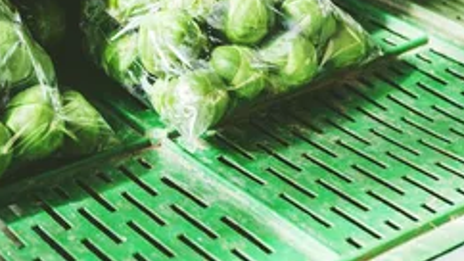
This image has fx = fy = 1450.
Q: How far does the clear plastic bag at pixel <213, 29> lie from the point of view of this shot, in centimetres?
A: Around 94.7 centimetres.
